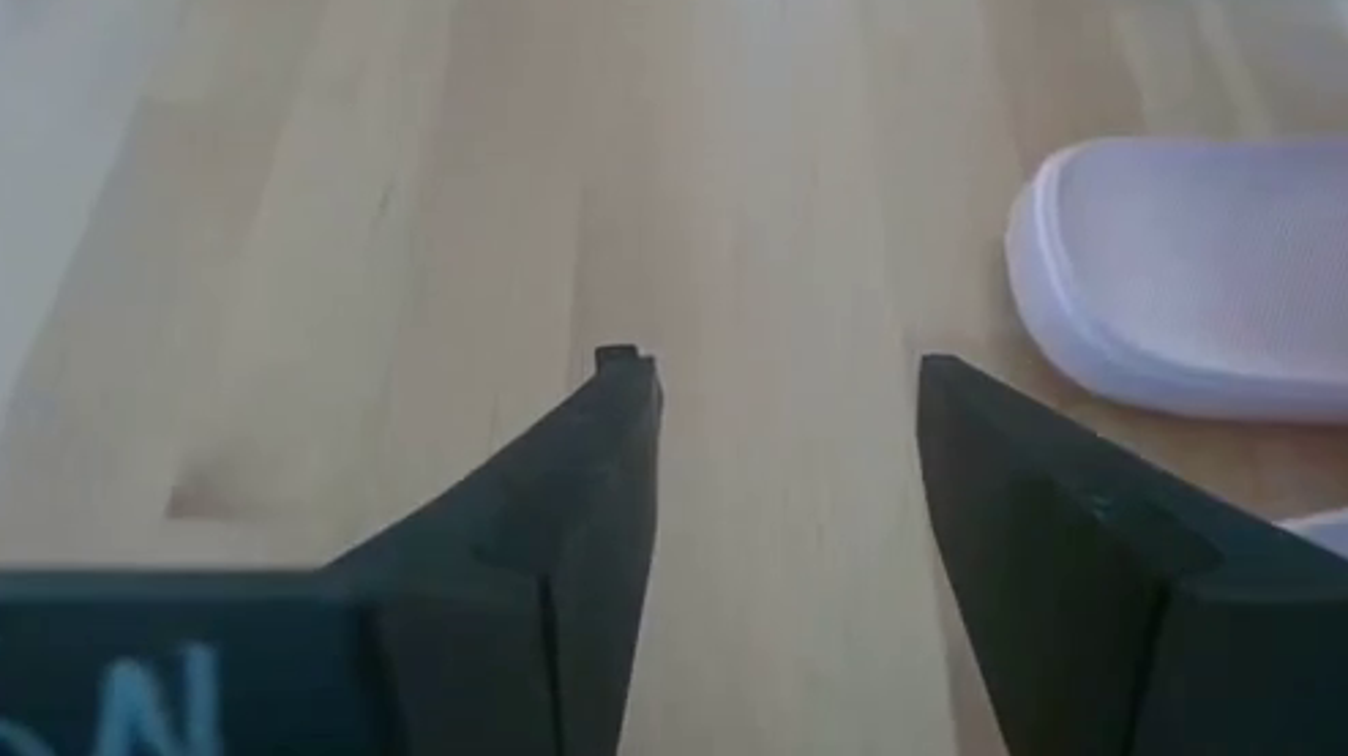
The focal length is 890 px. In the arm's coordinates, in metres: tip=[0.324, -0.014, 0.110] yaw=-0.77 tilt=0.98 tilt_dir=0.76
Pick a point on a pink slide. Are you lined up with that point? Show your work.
Pink slide: at (1324, 282)
Where the gripper would land if lowered vertically: (717, 644)
Offset right in the picture ≈ 0.174 m
Offset up in the picture ≈ 0.095 m
Picture right, in the arm's axes = (cos(yaw), sin(yaw)) = (cos(-0.77), sin(-0.77)) = (0.718, -0.696)
Picture up, in the arm's axes = (-sin(yaw), cos(yaw)) = (0.696, 0.718)
Move = offset right × picture right + offset up × picture up = 0.174 × (0.718, -0.696) + 0.095 × (0.696, 0.718) = (0.191, -0.053) m
New position = tip + move = (0.324, -0.014) + (0.191, -0.053) = (0.515, -0.067) m
Distance to move = √(0.191² + (-0.053)²) = 0.198 m
Lined up (within 0.02 m)? 0.198 ≥ 0.02, so no
